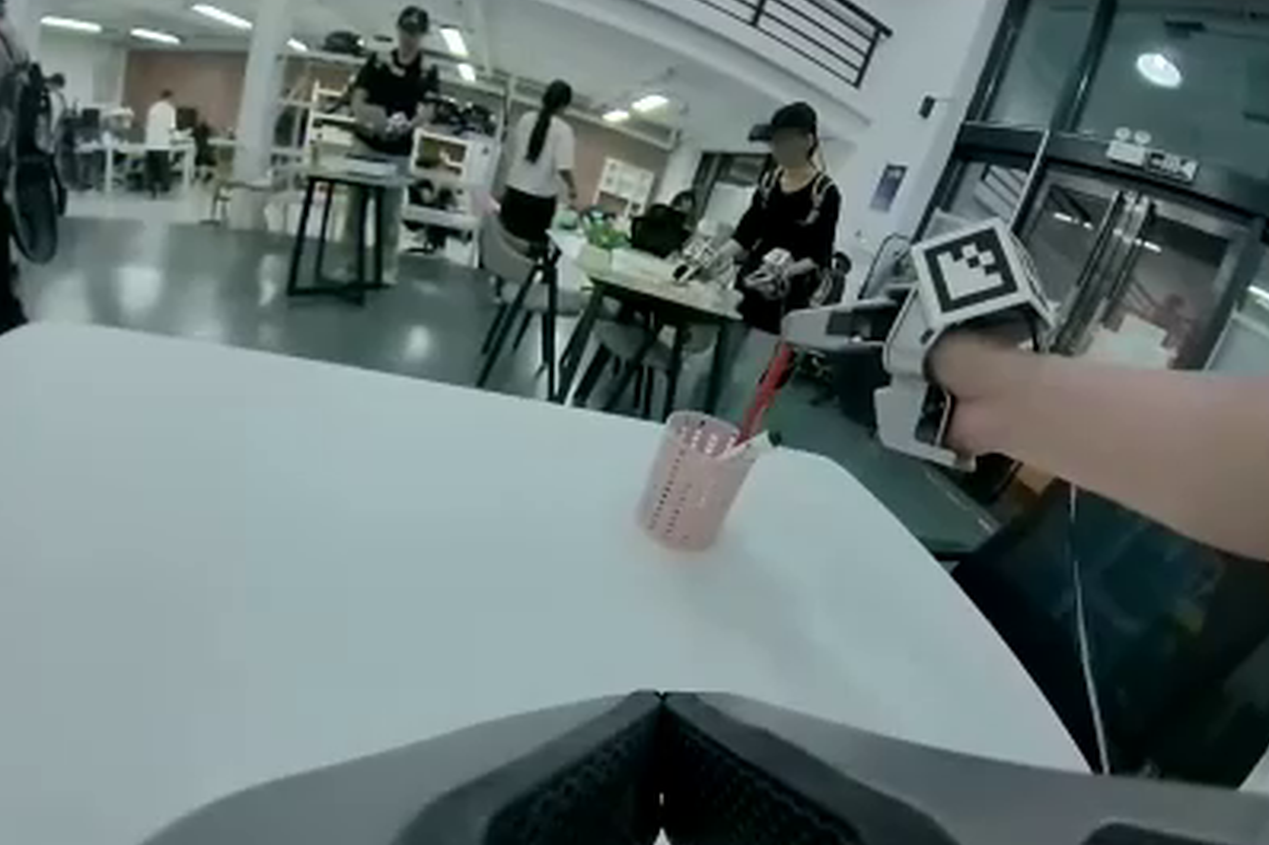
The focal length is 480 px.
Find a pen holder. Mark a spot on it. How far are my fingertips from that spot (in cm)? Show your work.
Where the fingertips would meet: at (689, 673), depth ≈ 11.0 cm
Pen holder: at (693, 486), depth ≈ 40.4 cm
Ahead = object depth − fingertip depth = 40.4 − 11.0 = 29.4 cm
Right of the fingertips ≈ 2.4 cm
Down from the fingertips ≈ -2.4 cm
Straight-line distance = √(ahead² + right² + down²) = √(29.4² + 2.4² + (-2.4)²) = 29.6 cm
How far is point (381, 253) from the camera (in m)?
2.804
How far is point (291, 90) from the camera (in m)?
3.005
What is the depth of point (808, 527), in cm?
54.6
